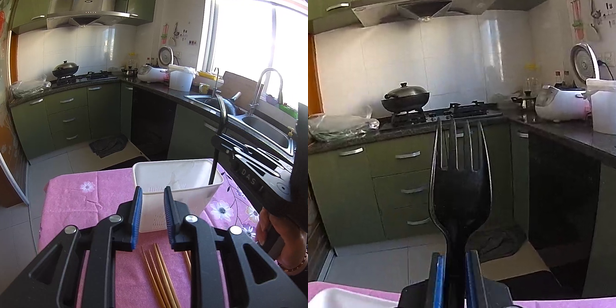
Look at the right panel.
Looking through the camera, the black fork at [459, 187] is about 0.14 meters away.
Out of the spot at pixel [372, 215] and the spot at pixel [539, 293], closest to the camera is the spot at pixel [539, 293].
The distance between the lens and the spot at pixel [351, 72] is 1.93 meters.
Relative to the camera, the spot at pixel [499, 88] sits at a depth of 2.16 meters.
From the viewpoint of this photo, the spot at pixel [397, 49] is 1.96 meters away.
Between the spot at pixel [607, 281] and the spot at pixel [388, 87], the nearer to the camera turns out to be the spot at pixel [607, 281].
